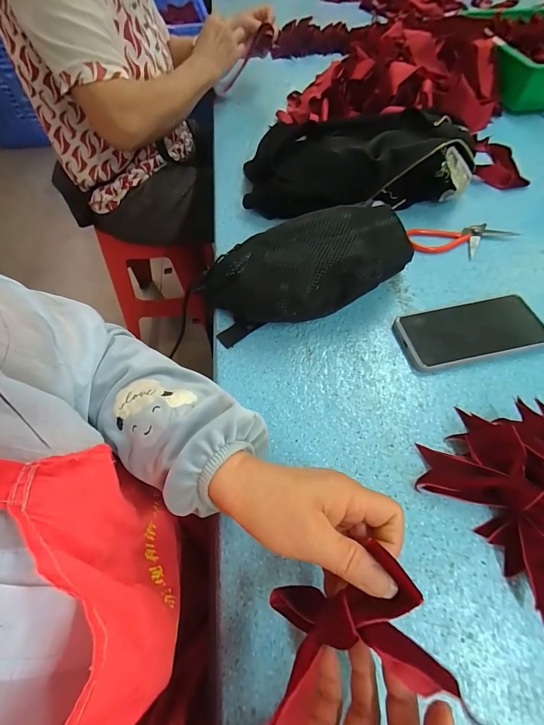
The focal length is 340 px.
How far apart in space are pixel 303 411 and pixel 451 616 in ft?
0.664

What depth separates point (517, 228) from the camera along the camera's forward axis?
50.2 cm

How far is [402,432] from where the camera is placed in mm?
347

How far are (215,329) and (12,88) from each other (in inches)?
85.97

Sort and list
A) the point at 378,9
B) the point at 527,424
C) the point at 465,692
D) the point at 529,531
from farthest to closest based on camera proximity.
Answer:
the point at 378,9 > the point at 527,424 > the point at 529,531 > the point at 465,692

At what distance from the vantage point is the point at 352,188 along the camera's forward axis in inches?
19.18

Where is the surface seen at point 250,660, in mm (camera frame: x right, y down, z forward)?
(-17, 222, 255)

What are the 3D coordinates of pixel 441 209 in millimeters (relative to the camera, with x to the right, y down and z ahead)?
(267, -243, 538)

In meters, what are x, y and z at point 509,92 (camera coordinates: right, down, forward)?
(0.466, -0.532, 0.667)

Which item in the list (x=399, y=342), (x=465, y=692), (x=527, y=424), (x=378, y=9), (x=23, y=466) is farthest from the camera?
(x=378, y=9)

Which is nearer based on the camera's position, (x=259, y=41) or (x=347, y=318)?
(x=347, y=318)

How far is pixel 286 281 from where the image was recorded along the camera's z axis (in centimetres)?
36.6

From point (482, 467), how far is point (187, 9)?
209.9 centimetres

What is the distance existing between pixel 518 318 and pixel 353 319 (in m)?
0.188

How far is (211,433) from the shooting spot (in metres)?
0.242

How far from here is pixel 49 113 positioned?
0.607m

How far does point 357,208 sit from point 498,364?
0.248m

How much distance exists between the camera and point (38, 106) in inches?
23.59

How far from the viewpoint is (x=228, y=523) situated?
0.304m

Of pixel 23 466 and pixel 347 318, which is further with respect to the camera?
pixel 347 318

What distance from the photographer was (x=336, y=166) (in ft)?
1.600

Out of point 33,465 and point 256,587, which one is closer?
point 33,465

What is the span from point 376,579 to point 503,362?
301 millimetres
